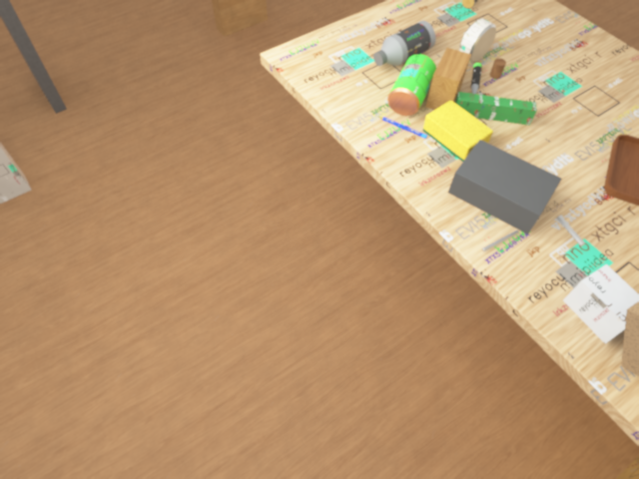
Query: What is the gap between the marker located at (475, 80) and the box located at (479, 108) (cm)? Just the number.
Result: 2.4
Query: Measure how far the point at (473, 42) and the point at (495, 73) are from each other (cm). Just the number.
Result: 8.1
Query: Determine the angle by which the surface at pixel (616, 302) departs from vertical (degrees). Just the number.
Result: 90
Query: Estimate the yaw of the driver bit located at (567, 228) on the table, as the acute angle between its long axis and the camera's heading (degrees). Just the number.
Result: 26
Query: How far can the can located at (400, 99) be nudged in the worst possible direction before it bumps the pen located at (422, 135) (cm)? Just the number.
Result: 2.2
